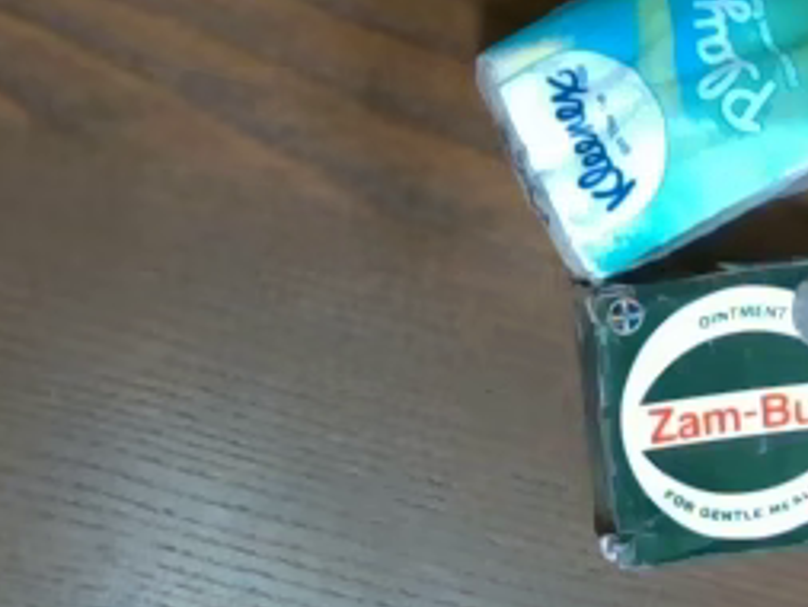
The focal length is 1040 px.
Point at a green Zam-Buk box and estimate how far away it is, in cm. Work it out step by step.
Pixel: (732, 359)
Edges: (725, 272), (756, 549)
Span in the image = √((756 − 725)² + (549 − 272)²) = 279 px
Real span ≈ 6.1 cm
Depth = focal length × real span / span in the image = 1040 × 6.1 / 279 = 22.7 cm
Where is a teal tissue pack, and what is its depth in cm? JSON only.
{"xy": [691, 91], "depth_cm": 20.2}
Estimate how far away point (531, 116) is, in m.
0.206
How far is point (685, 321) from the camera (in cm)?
22.0
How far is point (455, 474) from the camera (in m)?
0.249
